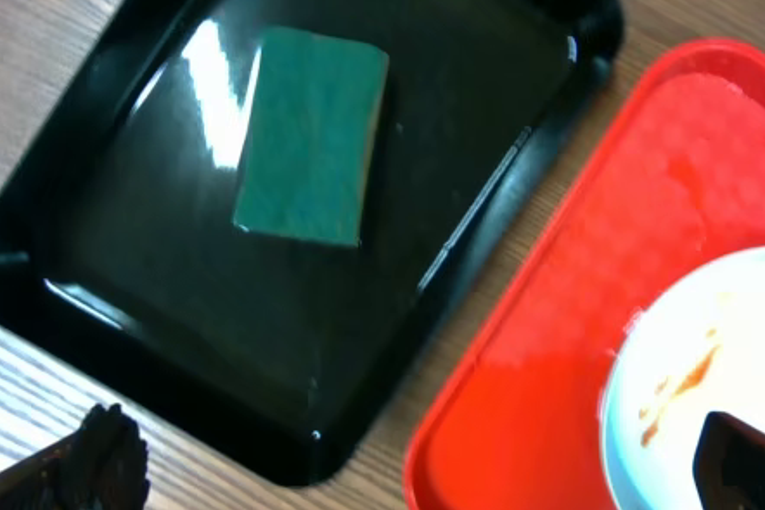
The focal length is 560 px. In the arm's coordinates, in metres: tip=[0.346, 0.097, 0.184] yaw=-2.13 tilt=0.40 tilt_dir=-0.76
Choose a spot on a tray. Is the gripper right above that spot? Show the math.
Tray: at (255, 332)
Going straight down, the gripper lands at: (386, 288)
Offset right in the image ≈ -0.065 m
Offset up in the image ≈ -0.022 m
Image right, in the arm's axes = (cos(yaw), sin(yaw)) = (cos(-2.13), sin(-2.13)) = (-0.531, -0.848)
Image up, in the arm's axes = (-sin(yaw), cos(yaw)) = (0.848, -0.531)
Move = offset right × image right + offset up × image up = -0.065 × (-0.531, -0.848) + (-0.022) × (0.848, -0.531) = (0.016, 0.067) m
Target = tip + move = (0.346, 0.097) + (0.016, 0.067) = (0.362, 0.164) m
Distance to move = √(0.016² + 0.067²) = 0.069 m
Lined up (within 0.02 m)? 0.069 ≥ 0.02, so no
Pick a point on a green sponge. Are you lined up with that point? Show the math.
Green sponge: at (321, 71)
Going straight down, the gripper lands at: (386, 288)
Offset right in the image ≈ -0.030 m
Offset up in the image ≈ 0.100 m
Image right, in the arm's axes = (cos(yaw), sin(yaw)) = (cos(-2.13), sin(-2.13)) = (-0.531, -0.848)
Image up, in the arm's axes = (-sin(yaw), cos(yaw)) = (0.848, -0.531)
Move = offset right × image right + offset up × image up = -0.030 × (-0.531, -0.848) + 0.100 × (0.848, -0.531) = (0.101, -0.028) m
Target = tip + move = (0.346, 0.097) + (0.101, -0.028) = (0.447, 0.069) m
Distance to move = √(0.101² + (-0.028)²) = 0.105 m
Lined up (within 0.02 m)? 0.105 ≥ 0.02, so no
